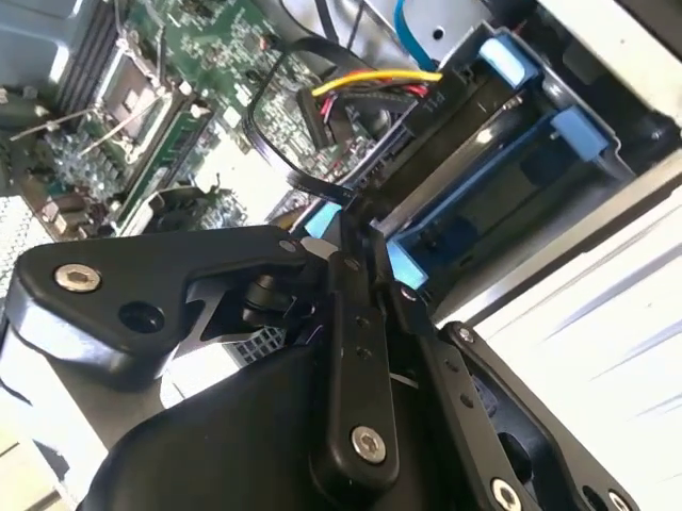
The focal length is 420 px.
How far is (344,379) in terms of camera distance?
7.3 centimetres

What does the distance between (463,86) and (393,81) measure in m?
0.025

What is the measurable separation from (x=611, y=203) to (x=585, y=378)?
0.229 meters

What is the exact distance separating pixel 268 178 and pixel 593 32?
25.6 centimetres

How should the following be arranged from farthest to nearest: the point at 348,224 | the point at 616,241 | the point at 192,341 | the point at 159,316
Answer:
the point at 616,241 > the point at 348,224 > the point at 192,341 > the point at 159,316

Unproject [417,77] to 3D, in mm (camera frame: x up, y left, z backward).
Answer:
(60, -26, -142)

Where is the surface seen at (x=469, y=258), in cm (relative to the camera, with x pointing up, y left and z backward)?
(-0.2, -9.2, -30.1)

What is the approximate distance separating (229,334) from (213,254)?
2.3 cm

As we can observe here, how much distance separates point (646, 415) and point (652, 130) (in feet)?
0.837

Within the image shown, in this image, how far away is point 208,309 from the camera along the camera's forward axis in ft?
0.306

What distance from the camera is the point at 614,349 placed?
285mm

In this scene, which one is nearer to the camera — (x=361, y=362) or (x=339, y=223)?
(x=361, y=362)

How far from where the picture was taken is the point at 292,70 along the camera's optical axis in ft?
1.023

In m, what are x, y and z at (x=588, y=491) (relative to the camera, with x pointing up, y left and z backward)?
(-0.046, -0.048, -0.080)

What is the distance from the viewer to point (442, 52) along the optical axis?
19.2 centimetres

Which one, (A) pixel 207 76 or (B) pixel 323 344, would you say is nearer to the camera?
(B) pixel 323 344

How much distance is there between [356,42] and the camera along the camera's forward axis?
297 mm

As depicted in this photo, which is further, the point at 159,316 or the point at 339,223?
the point at 339,223

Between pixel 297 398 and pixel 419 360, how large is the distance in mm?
31

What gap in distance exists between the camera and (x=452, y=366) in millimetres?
91

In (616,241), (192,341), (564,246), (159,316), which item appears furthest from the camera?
(616,241)

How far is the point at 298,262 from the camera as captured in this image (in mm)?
111

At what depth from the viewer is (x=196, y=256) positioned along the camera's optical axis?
0.294 feet
